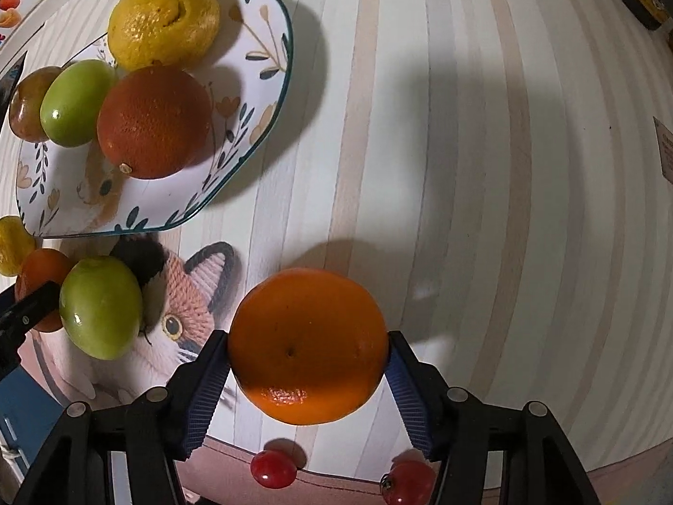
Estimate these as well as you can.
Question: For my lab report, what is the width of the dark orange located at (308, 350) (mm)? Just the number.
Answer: 57

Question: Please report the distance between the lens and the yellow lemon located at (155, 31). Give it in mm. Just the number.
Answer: 92

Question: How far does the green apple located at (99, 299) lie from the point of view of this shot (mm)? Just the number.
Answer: 124

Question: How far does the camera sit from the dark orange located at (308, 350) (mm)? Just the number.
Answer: 90

